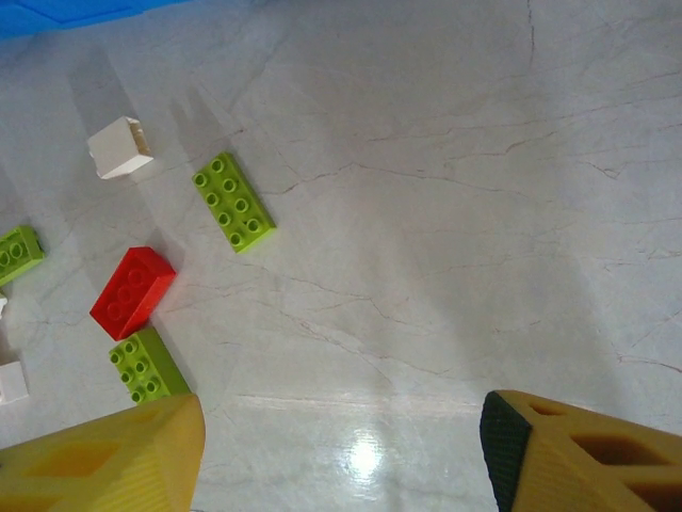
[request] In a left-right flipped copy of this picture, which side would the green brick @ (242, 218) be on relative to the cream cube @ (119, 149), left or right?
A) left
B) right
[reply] A
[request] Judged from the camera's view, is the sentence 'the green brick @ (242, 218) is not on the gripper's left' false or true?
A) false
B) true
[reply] A
